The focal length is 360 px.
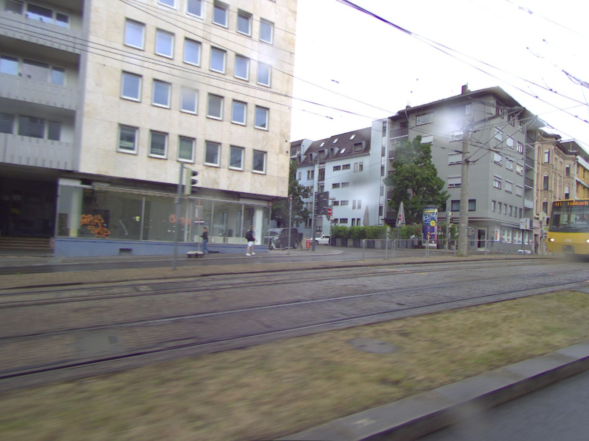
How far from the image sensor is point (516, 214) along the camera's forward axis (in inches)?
1633

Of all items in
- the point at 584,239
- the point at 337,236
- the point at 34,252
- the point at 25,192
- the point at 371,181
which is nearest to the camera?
the point at 34,252

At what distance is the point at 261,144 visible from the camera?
924 inches

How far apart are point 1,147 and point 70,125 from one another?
3.39 m

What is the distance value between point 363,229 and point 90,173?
26400 millimetres

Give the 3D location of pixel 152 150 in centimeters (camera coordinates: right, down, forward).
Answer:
(-791, -375, 2016)

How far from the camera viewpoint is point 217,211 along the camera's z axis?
33599mm

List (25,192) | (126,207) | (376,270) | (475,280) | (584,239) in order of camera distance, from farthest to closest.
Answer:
(126,207)
(25,192)
(584,239)
(376,270)
(475,280)

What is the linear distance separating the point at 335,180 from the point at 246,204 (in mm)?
32006

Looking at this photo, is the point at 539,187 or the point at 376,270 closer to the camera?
the point at 376,270

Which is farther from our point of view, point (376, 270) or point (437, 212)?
point (437, 212)

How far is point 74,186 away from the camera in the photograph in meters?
18.8

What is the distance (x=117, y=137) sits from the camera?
19197mm

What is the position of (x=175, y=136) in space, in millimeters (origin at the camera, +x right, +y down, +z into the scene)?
(-6762, -4573, 20598)

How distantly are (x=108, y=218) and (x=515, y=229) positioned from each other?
4721 centimetres

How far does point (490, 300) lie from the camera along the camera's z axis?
22.0ft

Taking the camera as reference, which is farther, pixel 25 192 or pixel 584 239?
pixel 25 192

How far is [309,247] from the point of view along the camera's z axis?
2871cm

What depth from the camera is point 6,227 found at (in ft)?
76.2

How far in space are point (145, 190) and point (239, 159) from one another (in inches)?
347

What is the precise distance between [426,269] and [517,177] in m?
43.5

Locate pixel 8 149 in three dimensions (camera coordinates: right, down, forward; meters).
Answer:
(-13.28, -3.16, 16.78)

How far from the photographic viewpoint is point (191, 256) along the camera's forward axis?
1902 cm
